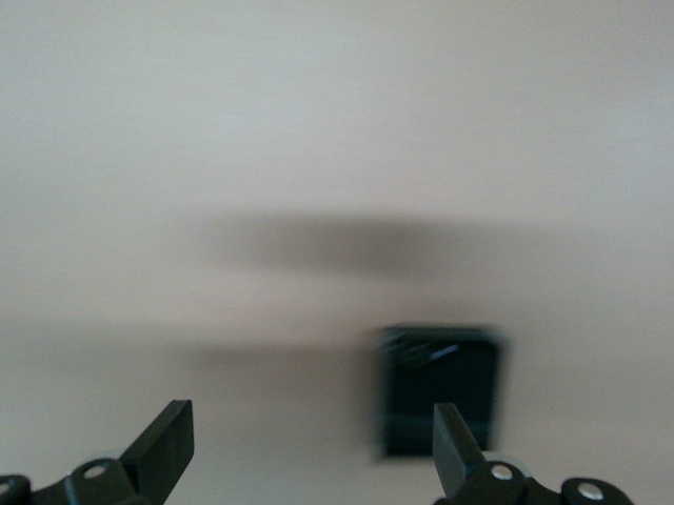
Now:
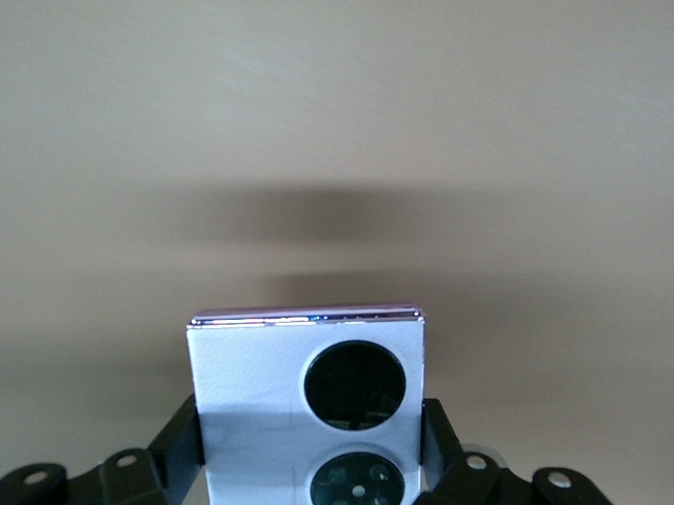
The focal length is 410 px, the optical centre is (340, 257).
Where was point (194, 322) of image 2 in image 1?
moved
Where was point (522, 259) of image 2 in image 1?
[419, 262]
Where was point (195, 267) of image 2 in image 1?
[95, 243]
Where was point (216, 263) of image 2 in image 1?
[114, 241]
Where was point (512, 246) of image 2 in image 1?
[408, 248]
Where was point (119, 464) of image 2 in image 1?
on the gripper
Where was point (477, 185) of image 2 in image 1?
[371, 184]
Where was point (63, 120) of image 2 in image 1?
out of view
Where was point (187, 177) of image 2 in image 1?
[90, 156]
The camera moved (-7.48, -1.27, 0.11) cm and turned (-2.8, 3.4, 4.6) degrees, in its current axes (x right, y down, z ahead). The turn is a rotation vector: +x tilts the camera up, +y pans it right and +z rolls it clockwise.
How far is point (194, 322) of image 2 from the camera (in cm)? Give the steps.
Same point in image 1: it moved, so can't triangulate
Estimated depth ~ 12.4 cm
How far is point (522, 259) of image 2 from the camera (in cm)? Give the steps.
Same point in image 1: (419, 262)
Lens distortion: small
With the camera's turn undone = (419, 262) rotated by (2.8, -3.4, -4.6) degrees = (393, 237)
Disparity in x = 393 - 522 = -129 px
Pixels from centre = 393 - 340 = 53 px
Depth = (focal length * move right - pixels from centre * move ahead) / disparity = (410 * (-7.48) - 53 * 0.11) / (-129) = (-3066.8 - 5.83) / (-129) = -3072.63 / (-129) = 23.8 cm
